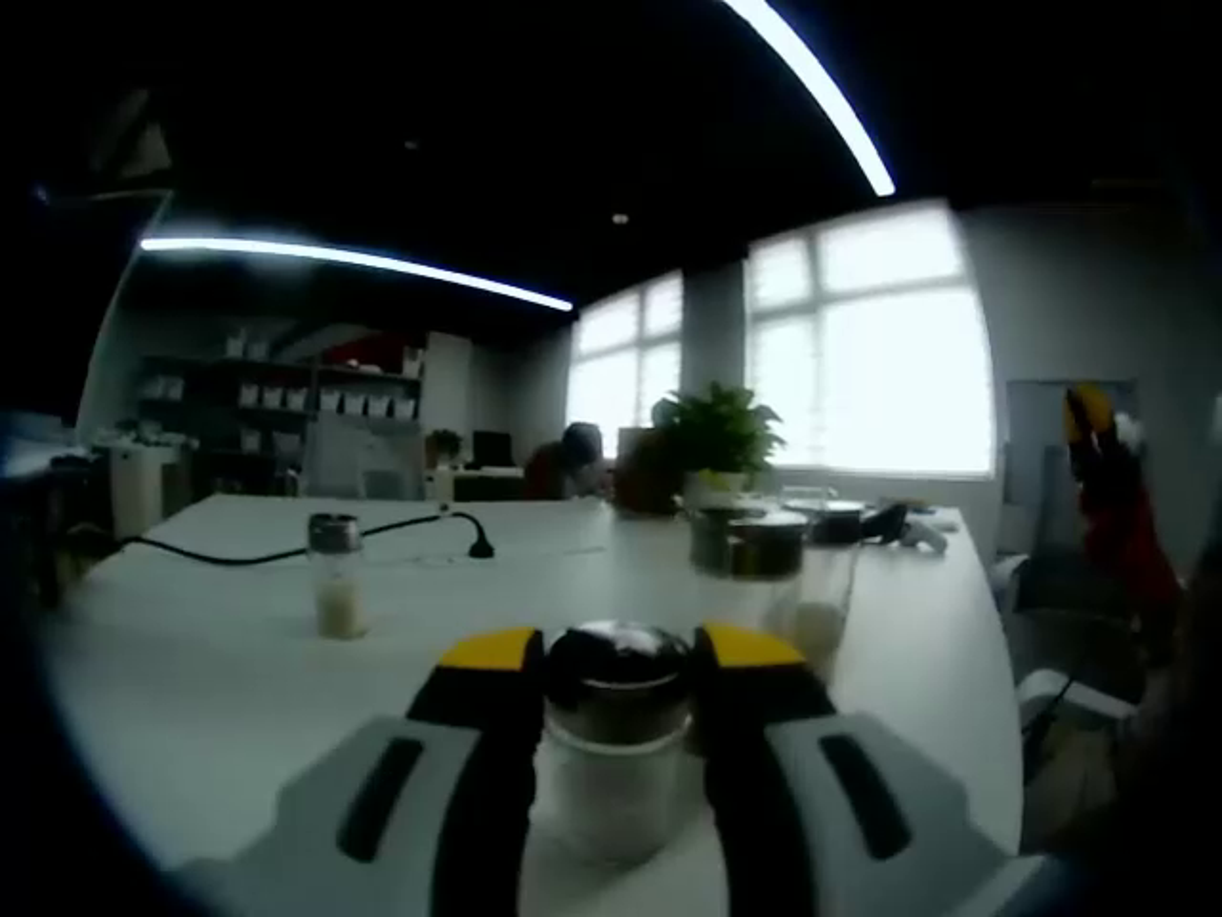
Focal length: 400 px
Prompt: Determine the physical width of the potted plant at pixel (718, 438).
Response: I'd estimate 31.9 cm.

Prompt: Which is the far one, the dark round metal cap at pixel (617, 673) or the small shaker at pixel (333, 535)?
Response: The small shaker is the more distant one.

